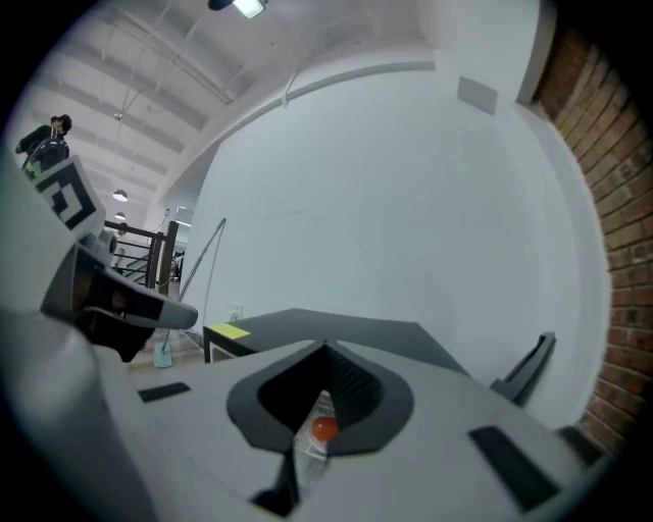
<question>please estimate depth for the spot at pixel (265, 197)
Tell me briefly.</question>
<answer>30.6 inches from the camera.</answer>
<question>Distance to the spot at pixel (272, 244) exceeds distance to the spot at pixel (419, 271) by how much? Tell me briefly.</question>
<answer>Roughly 10.2 inches farther from the camera.</answer>
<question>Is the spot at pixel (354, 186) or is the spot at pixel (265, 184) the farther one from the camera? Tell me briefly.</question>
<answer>That's the spot at pixel (265, 184).</answer>
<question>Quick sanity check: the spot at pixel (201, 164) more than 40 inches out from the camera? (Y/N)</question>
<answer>Y</answer>
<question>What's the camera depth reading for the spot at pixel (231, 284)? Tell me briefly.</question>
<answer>The spot at pixel (231, 284) sits about 30.6 inches away.</answer>
